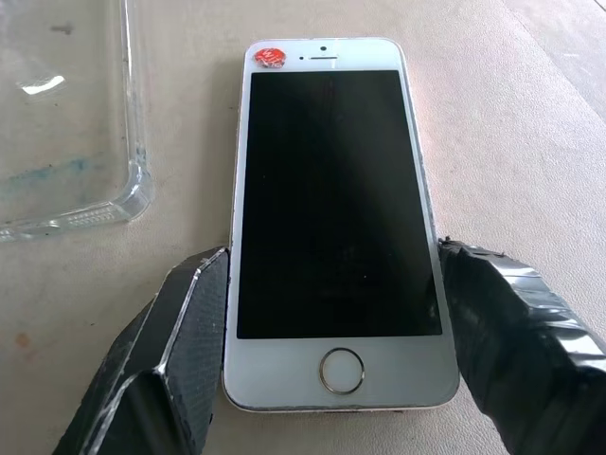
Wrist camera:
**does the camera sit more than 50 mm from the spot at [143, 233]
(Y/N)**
Y

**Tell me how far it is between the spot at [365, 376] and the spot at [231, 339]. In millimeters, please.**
33 mm

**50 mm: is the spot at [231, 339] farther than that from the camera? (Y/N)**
Y

